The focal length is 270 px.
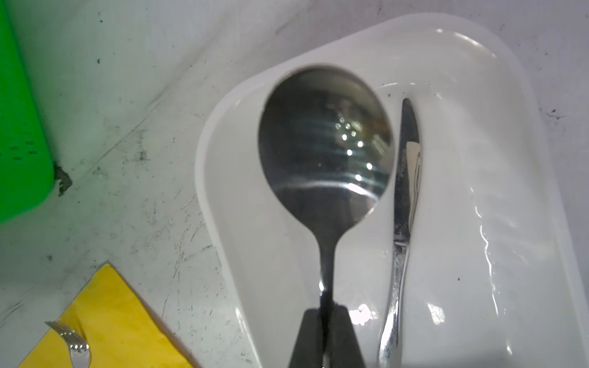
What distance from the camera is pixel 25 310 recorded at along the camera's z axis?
29.6 cm

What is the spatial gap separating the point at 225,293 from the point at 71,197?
156mm

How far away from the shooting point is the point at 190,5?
0.660 feet

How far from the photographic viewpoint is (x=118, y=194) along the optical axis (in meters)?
0.245

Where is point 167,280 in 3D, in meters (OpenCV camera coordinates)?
(-0.106, 0.076, 0.247)

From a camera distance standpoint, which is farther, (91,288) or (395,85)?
(91,288)

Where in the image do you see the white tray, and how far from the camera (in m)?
[527,226], 0.164 m

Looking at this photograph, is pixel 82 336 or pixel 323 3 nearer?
pixel 323 3

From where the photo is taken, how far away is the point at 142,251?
249 mm

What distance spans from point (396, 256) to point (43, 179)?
28.6 cm

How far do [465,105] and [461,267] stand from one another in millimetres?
102

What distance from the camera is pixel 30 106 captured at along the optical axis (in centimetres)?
23.7

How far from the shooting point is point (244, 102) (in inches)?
5.37

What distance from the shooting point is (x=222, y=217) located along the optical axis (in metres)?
0.154

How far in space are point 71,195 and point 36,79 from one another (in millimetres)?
94

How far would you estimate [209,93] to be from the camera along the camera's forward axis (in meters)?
0.209

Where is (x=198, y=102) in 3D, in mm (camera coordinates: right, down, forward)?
(-72, -59, 212)

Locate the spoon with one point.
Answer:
[324,142]

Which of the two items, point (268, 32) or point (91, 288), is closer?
point (268, 32)
